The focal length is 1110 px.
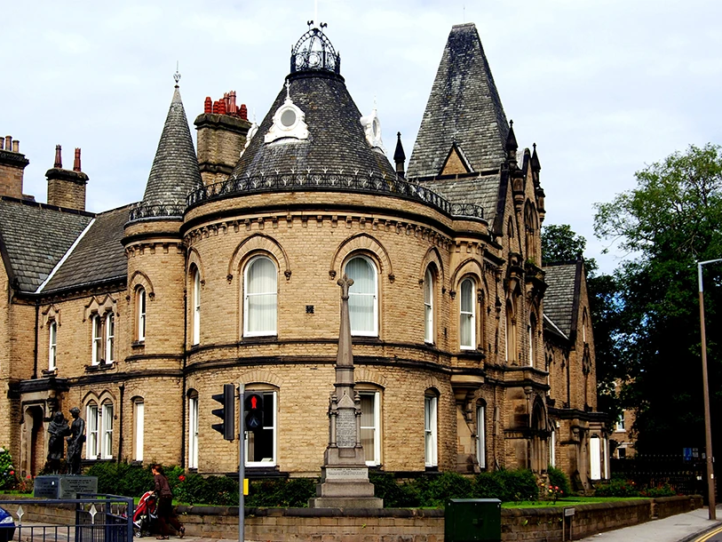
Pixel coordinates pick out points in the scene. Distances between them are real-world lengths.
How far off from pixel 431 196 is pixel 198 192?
715 cm

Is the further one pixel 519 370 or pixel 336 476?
pixel 519 370

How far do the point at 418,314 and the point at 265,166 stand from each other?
617 centimetres

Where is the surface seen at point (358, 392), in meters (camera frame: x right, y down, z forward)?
(-0.07, 3.30, 30.27)

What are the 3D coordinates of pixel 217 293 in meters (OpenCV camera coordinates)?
(-4.07, 0.64, 31.39)

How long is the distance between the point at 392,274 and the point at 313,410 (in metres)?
4.41

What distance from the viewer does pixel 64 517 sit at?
85.4 ft

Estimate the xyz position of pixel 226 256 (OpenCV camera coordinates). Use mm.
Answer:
(-3813, -414, 31343)

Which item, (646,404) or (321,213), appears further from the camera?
(646,404)

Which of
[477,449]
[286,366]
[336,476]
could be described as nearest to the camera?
[336,476]

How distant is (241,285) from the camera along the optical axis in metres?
31.1

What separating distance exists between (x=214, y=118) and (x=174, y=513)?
768 inches

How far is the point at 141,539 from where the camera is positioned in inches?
952

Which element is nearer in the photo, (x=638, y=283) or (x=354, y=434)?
(x=354, y=434)

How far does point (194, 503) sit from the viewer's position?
2940 centimetres

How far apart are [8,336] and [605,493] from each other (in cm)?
2371

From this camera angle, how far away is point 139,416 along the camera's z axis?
35.6 meters

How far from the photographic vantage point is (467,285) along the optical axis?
35172 millimetres

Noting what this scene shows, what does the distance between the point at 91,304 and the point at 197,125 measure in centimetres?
771

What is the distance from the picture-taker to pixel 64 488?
25.8 metres

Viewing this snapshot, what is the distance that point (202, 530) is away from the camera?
2481 cm

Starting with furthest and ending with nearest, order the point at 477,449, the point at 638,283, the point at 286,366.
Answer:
the point at 638,283
the point at 477,449
the point at 286,366

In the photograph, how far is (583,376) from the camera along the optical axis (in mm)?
52643
